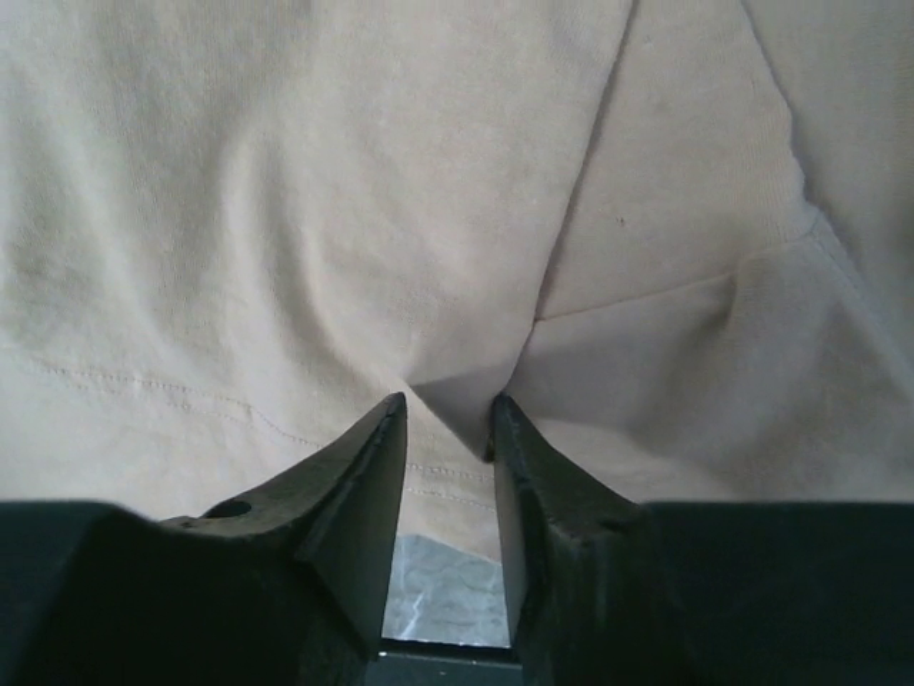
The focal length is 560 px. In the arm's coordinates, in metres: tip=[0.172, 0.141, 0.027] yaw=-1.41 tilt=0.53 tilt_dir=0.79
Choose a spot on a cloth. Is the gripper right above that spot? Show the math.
Cloth: at (287, 213)
Going straight down, the gripper lands at: (459, 394)
Error right in the image ≈ -0.052 m
Error up in the image ≈ 0.045 m
Image right, in the arm's axes = (cos(yaw), sin(yaw)) = (cos(-1.41), sin(-1.41)) = (0.160, -0.987)
Image up, in the arm's axes = (-sin(yaw), cos(yaw)) = (0.987, 0.160)
Move = error right × image right + error up × image up = -0.052 × (0.160, -0.987) + 0.045 × (0.987, 0.160) = (0.036, 0.059) m
New position = tip + move = (0.172, 0.141) + (0.036, 0.059) = (0.208, 0.200) m
Length of the move = √(0.036² + 0.059²) = 0.069 m
Lined up (within 0.02 m)? 0.069 ≥ 0.02, so no
